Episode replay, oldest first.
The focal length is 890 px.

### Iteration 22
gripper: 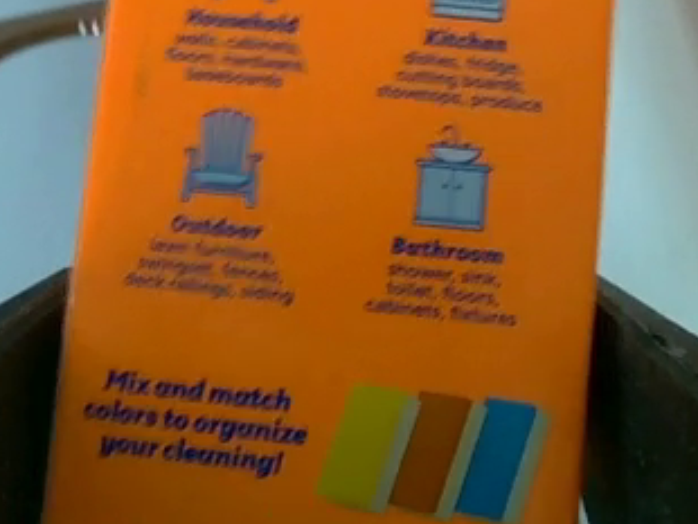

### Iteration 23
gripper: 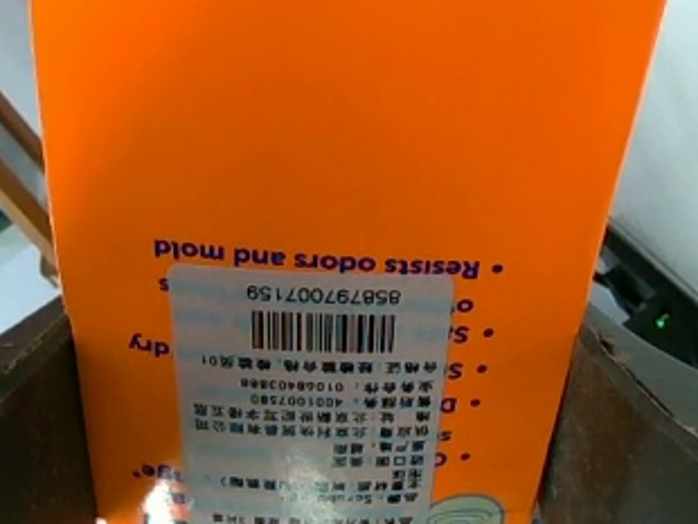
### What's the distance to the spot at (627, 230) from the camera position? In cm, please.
54.4cm

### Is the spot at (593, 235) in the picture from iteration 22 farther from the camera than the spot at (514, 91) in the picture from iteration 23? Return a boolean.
True

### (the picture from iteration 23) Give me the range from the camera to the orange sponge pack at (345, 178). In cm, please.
9.5cm

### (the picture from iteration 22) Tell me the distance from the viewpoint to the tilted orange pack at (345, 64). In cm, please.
11.1cm

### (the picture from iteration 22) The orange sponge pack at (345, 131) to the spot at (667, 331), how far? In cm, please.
4.7cm

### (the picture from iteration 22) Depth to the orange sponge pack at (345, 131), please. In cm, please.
11.1cm

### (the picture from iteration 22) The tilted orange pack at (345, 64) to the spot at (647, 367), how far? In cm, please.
5.2cm

